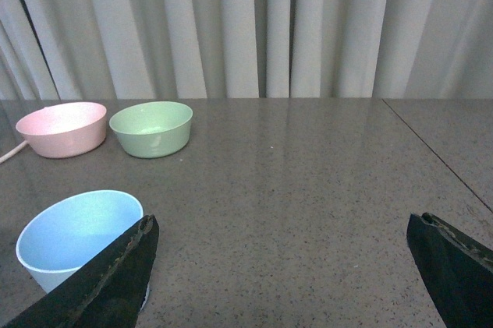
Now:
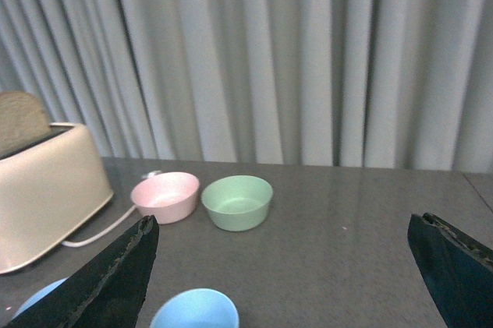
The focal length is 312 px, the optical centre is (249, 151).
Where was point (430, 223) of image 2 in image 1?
on the gripper
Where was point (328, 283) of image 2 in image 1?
[255, 194]
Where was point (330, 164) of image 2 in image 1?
[256, 97]
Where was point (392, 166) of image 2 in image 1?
[318, 95]
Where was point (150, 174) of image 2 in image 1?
[46, 107]
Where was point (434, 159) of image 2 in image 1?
[357, 88]
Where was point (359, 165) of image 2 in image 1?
[287, 96]
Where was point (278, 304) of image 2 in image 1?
[200, 218]
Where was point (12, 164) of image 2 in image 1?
out of view
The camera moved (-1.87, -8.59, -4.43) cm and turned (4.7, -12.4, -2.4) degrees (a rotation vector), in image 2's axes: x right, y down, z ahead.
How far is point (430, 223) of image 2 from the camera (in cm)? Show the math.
Match in image 1: it moves with the camera, so can't triangulate
Depth ~ 9.0 cm
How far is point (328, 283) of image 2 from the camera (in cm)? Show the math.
Match in image 1: (255, 194)
Lens distortion: small
Without the rotation = (255, 194) rotated by (-4.7, 12.4, 2.4) degrees = (322, 224)
Shift in y = 224 - 283 = -59 px
Pixels from centre = 224 - 151 = 73 px
Depth = (focal length * move down - pixels from centre * move ahead) / shift = (312 * (-8.59) - 73 * (-4.43)) / (-59) = (-2680.08 - (-323.39)) / (-59) = -2356.69 / (-59) = 39.9 cm
